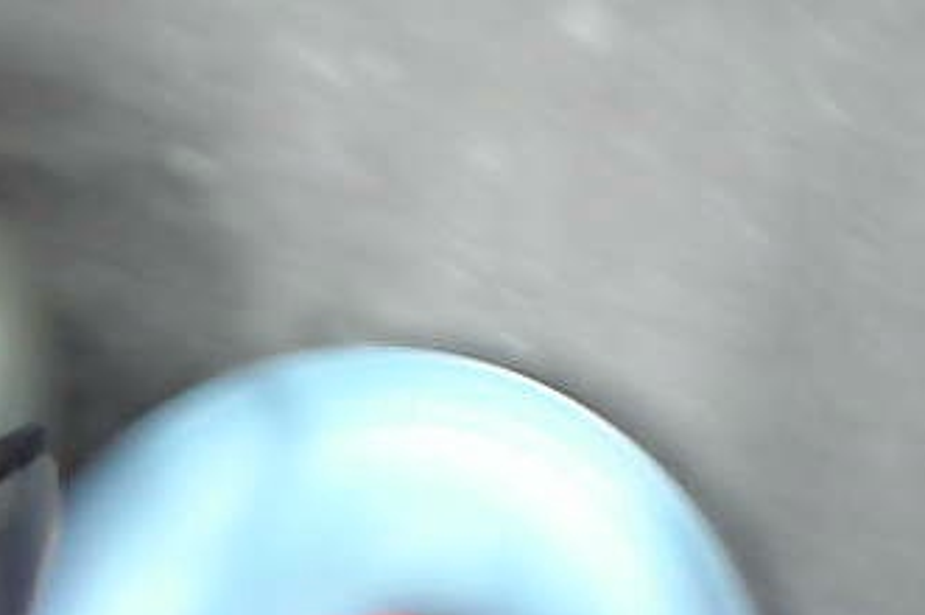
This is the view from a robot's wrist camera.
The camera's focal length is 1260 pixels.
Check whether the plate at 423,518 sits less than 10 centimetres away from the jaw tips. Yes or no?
No.
